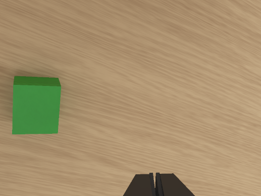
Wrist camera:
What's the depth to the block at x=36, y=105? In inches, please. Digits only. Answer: 8.1
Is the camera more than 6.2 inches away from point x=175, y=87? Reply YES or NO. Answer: YES.
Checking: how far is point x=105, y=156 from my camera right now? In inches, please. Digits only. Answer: 10.3
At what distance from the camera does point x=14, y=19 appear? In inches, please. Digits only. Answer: 7.9
